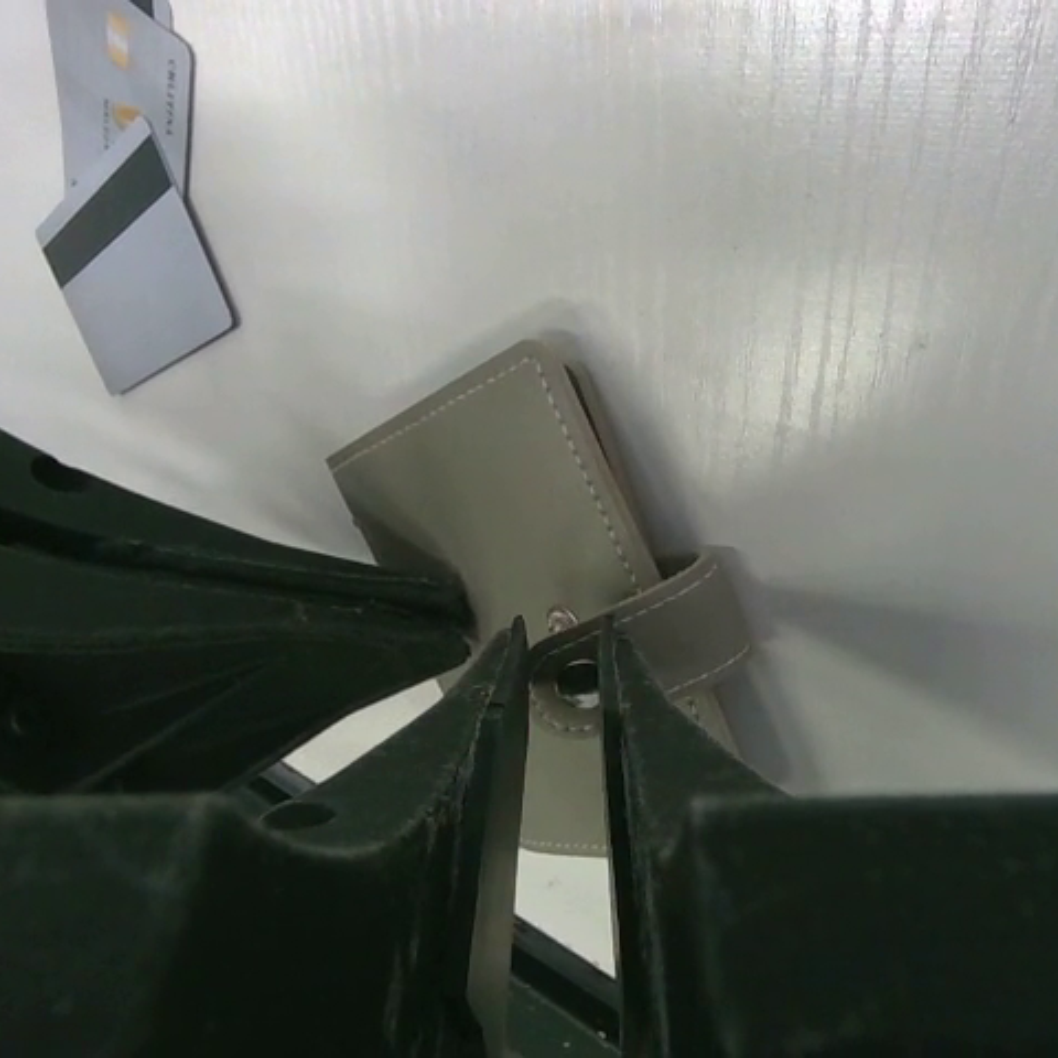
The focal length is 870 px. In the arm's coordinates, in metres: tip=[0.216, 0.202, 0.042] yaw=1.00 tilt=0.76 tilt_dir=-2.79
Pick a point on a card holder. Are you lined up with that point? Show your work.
Card holder: at (488, 486)
Going straight down, the gripper lands at: (577, 638)
Offset right in the picture ≈ -0.029 m
Offset up in the picture ≈ 0.019 m
Picture right, in the arm's axes = (cos(yaw), sin(yaw)) = (cos(1.00), sin(1.00)) = (0.540, 0.841)
Picture up, in the arm's axes = (-sin(yaw), cos(yaw)) = (-0.841, 0.540)
Move = offset right * picture right + offset up * picture up = -0.029 * (0.540, 0.841) + 0.019 * (-0.841, 0.540) = (-0.032, -0.014) m
Target = tip + move = (0.216, 0.202) + (-0.032, -0.014) = (0.184, 0.188) m
Distance to move = sqrt((-0.032)^2 + (-0.014)^2) = 0.035 m
Lined up (within 0.02 m)? 0.035 >= 0.02, so no
